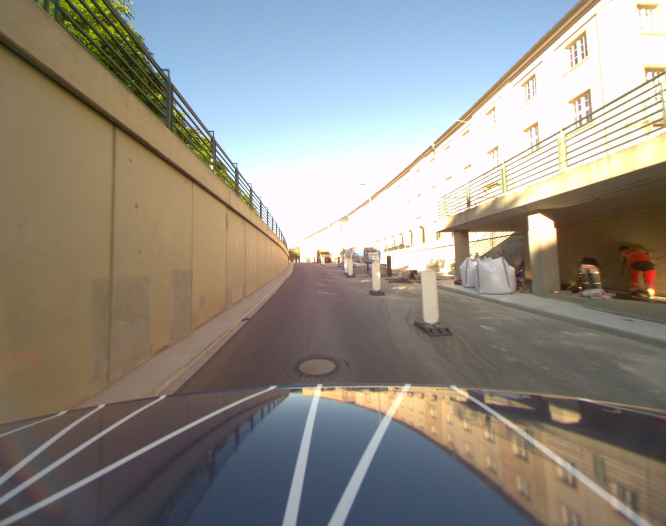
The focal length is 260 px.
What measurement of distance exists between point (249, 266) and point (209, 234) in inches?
145

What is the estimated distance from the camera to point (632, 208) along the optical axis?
7.61 m

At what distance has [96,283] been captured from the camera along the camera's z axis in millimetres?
2771

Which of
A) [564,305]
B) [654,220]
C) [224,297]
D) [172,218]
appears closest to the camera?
[172,218]

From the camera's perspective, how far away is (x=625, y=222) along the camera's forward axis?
929 centimetres

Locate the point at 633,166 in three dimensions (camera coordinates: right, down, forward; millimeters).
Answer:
(5631, -1836, 5171)

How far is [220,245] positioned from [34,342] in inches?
181

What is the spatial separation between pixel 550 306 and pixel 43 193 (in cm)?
1013

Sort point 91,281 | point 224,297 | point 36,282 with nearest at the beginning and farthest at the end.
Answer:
point 36,282, point 91,281, point 224,297

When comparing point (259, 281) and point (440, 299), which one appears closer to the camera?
point (440, 299)

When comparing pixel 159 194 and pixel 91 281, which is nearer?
pixel 91 281

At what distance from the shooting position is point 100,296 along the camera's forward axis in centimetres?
283

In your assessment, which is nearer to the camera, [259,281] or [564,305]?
[564,305]

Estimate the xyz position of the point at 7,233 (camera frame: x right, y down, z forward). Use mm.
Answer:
(-2597, -232, 1927)

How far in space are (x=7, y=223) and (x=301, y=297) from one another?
27.9 ft

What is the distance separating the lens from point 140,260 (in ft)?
11.4

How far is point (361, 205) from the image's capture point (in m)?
62.2

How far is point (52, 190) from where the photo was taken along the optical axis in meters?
2.27

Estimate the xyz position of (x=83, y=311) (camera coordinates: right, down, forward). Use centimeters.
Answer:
(-263, 51, 261)

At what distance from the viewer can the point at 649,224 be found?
8.69 meters

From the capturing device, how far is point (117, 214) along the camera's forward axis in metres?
3.07

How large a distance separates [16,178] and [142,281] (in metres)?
1.82

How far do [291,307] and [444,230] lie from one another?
26.9 ft
